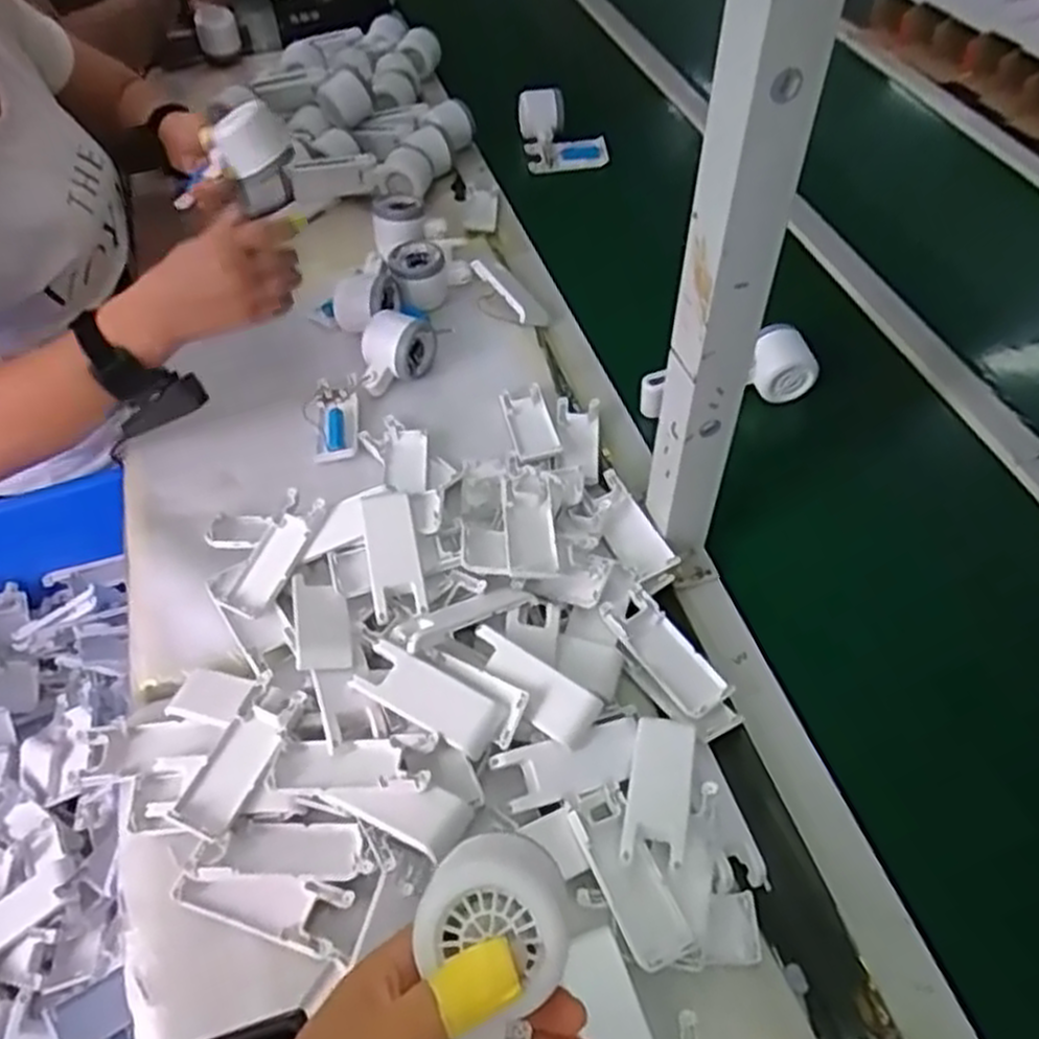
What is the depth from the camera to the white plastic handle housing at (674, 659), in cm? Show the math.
Opposite edges: (605, 602), (704, 716)
Actual size across the line of sight: about 11.0 cm
Size in the image = sqrt((704 - 605)^2 + (716 - 602)^2) = 151 px
Focal length: about 830 px
Depth = focal length * actual size / size in the image = 830 * 11.0 / 151 = 60.5 cm
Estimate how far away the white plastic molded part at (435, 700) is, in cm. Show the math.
Opposite edges: (356, 676), (484, 753)
Actual size across the line of sight: about 9.9 cm
Size in the image = sqrt((484 - 356)^2 + (753 - 676)^2) = 149 px
Depth = focal length * actual size / size in the image = 830 * 9.9 / 149 = 55.1 cm
